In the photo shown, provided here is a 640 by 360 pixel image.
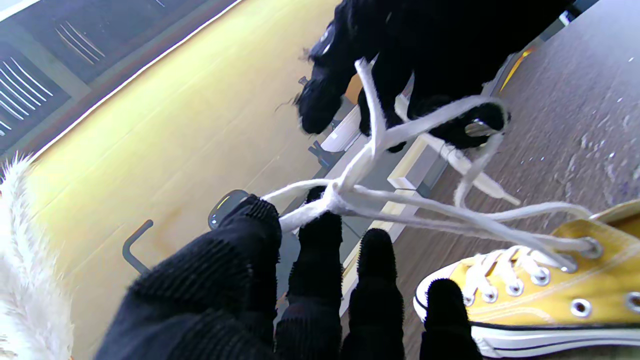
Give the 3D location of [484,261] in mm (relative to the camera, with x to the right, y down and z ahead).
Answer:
(128, 50, 200)

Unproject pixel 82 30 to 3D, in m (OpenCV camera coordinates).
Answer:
(-0.386, -0.278, 0.455)

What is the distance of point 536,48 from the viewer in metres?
0.651

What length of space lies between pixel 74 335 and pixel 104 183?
0.223 meters

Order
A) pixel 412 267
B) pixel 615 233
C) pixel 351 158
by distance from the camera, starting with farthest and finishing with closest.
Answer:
pixel 351 158
pixel 412 267
pixel 615 233

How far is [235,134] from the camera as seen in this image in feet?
1.589

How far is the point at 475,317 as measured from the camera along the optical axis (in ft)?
0.611

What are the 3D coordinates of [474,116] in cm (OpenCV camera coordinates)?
(8.4, -4.0, 13.9)

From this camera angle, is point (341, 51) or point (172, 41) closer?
point (341, 51)

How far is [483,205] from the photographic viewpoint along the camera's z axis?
14.05 inches

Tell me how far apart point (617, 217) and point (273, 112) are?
0.463 metres

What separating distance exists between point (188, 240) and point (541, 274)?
17.10 inches

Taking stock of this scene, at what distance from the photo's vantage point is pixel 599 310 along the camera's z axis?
0.418ft

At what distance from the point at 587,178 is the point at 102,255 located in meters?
0.604

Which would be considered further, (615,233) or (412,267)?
(412,267)

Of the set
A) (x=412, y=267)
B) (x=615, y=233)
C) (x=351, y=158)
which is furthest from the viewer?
(x=351, y=158)

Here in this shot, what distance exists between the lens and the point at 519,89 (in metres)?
0.547

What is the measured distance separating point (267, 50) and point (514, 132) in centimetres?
45.4

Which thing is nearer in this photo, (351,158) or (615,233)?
(615,233)

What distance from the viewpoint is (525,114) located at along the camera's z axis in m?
0.445

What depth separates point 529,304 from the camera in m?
0.157

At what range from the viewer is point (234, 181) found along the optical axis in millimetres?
471

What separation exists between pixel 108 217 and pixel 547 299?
0.521 meters
